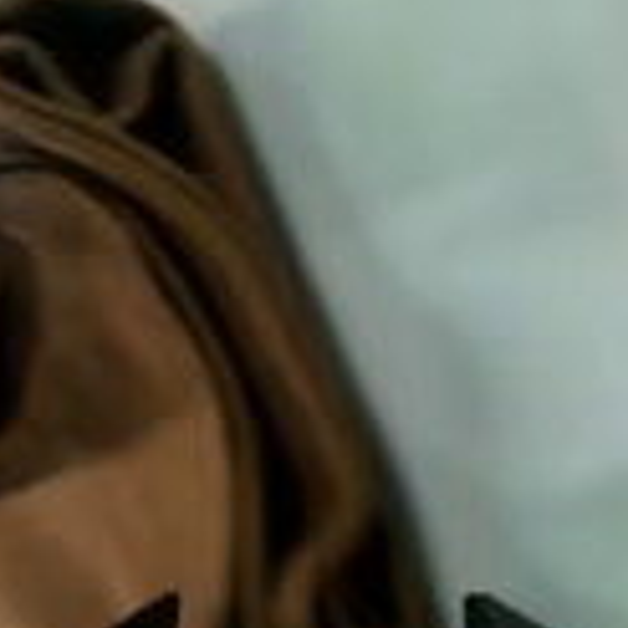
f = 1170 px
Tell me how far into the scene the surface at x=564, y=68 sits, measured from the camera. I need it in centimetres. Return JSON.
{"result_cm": 14.1}
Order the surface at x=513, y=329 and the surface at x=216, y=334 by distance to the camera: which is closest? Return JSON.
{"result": "surface at x=513, y=329"}
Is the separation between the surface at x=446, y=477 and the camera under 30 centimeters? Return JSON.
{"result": true}
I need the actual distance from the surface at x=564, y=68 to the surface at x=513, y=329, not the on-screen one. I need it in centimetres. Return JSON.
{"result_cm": 3.6}
